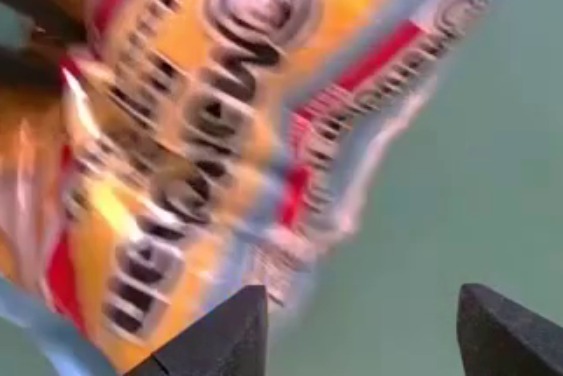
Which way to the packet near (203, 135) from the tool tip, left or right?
Left
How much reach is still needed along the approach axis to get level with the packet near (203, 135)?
0.043 meters
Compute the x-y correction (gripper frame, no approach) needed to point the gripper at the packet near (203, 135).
0.039 meters to the left, 0.026 meters up
